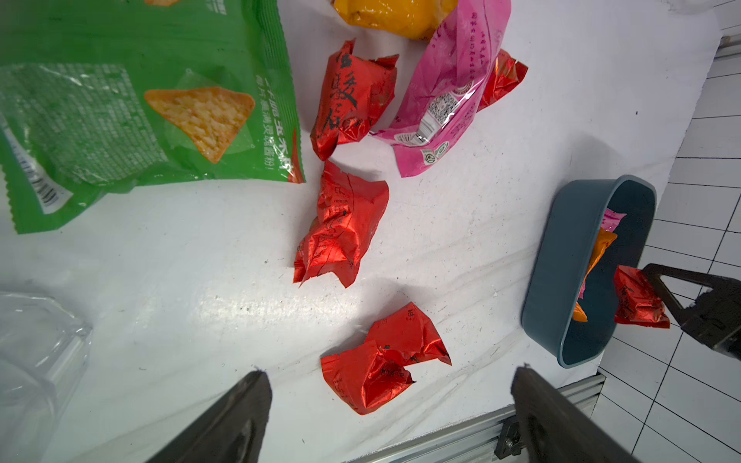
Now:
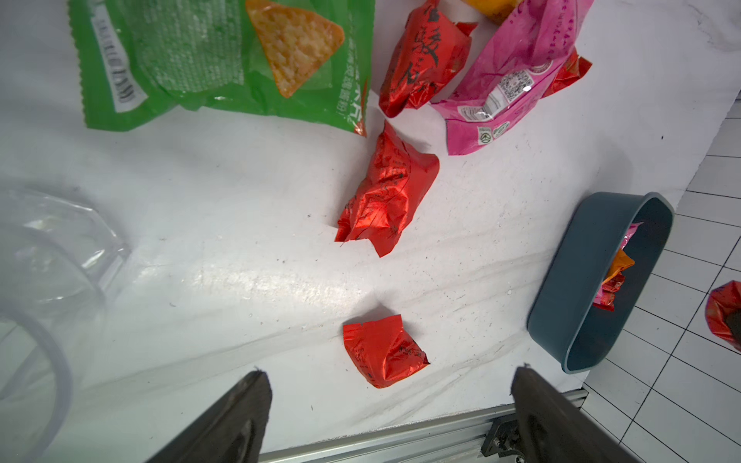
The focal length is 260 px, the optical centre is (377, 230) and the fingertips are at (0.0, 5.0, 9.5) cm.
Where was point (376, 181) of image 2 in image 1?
[321, 221]
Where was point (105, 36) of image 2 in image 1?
[16, 154]
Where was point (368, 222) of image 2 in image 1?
[324, 259]
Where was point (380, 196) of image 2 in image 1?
[328, 234]
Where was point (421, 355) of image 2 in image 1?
[404, 375]
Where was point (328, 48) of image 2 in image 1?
[241, 115]
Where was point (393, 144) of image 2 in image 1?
[335, 183]
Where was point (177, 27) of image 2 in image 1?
[86, 130]
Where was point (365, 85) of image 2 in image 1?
[294, 135]
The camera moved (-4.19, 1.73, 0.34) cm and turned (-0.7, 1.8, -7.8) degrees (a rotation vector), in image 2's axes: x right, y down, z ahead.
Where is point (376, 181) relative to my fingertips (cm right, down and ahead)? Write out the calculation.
Match in image 1: (321, 221)
Lens distortion: small
Without the rotation = (321, 221) rotated by (0.7, -1.8, 7.8) degrees = (314, 210)
Shift in x = 314 - 376 = -62 px
Pixels from centre = 314 - 377 = -63 px
Depth = (focal length * move right - pixels from centre * move ahead) / shift = (260 * (-4.19) - (-63) * 0.34) / (-62) = (-1089.4 - (-21.42)) / (-62) = -1067.98 / (-62) = 17.2 cm
Right of the camera: about -0.1 cm
Down from the camera: about -3.1 cm
From the fingertips = (right, down, depth) - fingertips = (-0.1, -3.1, 17.2) - (0.0, 5.0, 9.5) = (-0.1, -8.1, 7.7) cm
Is that point where the fingertips would close? no
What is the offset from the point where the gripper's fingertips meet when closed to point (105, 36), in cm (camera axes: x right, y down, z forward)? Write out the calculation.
Match in image 1: (16, 154)
Lens distortion: small
Without the rotation = (16, 154) rotated by (0.7, -1.8, 7.8) degrees = (4, 96)
Shift in x = 4 - 105 = -101 px
Pixels from centre = 4 - 377 = -373 px
Depth = (focal length * move right - pixels from centre * move ahead) / shift = (260 * (-4.19) - (-373) * 0.34) / (-101) = (-1089.4 - (-126.82)) / (-101) = -962.58 / (-101) = 9.5 cm
Right of the camera: about -10.1 cm
Down from the camera: about -6.7 cm
From the fingertips = (right, down, depth) - fingertips = (-10.1, -6.7, 9.5) - (0.0, 5.0, 9.5) = (-10.1, -11.7, 0.0) cm
Is that point where the fingertips would close? no
